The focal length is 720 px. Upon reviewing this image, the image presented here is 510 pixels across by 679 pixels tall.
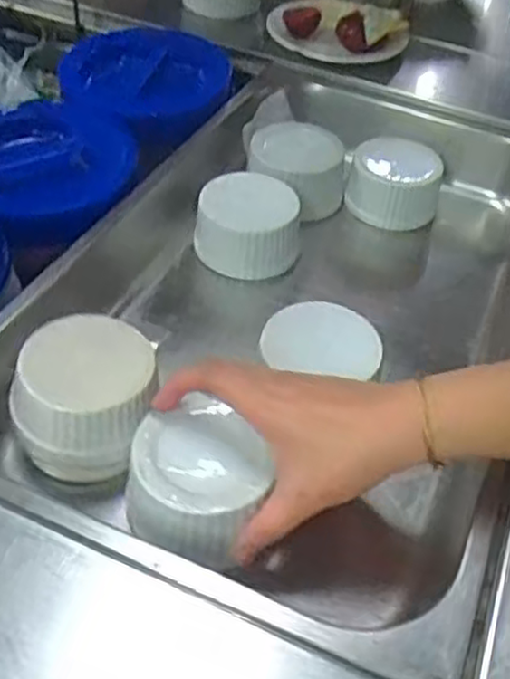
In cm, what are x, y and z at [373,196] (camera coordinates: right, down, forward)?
(10.4, -12.5, 62.5)

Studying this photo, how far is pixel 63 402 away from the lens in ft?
1.358

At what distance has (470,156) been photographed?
0.664 meters

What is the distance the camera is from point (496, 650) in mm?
324

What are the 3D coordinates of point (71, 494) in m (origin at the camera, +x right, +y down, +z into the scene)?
(-0.108, 0.091, 0.442)

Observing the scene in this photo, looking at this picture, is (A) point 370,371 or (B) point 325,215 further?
(B) point 325,215

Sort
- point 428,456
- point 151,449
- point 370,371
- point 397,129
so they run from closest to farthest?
point 428,456, point 151,449, point 370,371, point 397,129

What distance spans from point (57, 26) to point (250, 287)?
427mm

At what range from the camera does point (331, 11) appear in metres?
0.732

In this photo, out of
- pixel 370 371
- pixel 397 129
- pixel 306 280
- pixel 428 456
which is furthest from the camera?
pixel 397 129

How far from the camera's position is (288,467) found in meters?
0.388

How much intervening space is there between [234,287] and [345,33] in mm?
310

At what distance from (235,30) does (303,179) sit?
0.285 metres

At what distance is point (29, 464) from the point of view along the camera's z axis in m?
0.449

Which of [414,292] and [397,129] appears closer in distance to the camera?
[414,292]

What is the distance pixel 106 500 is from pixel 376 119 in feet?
1.461

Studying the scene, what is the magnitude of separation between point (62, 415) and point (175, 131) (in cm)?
32.7

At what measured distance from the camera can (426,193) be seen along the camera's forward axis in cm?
61.4

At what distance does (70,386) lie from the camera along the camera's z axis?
0.421m

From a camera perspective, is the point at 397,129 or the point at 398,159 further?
the point at 397,129

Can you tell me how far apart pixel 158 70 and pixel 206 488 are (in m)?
0.442

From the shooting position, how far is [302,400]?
1.277 ft

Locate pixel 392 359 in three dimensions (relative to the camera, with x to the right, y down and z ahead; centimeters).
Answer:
(10.4, 1.5, 54.2)
